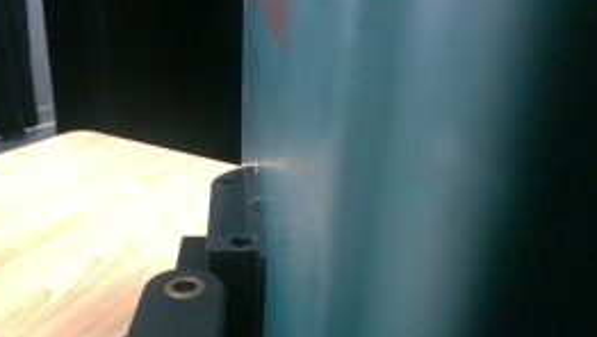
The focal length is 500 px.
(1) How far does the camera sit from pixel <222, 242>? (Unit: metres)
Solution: 0.092 metres
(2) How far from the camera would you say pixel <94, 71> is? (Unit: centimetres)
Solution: 128.5 centimetres
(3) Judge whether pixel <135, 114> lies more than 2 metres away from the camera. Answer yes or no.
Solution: no
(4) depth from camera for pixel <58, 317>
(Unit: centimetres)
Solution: 27.9 centimetres
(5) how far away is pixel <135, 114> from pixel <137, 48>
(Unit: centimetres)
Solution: 17.7 centimetres
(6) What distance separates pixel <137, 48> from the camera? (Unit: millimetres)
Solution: 1268 millimetres
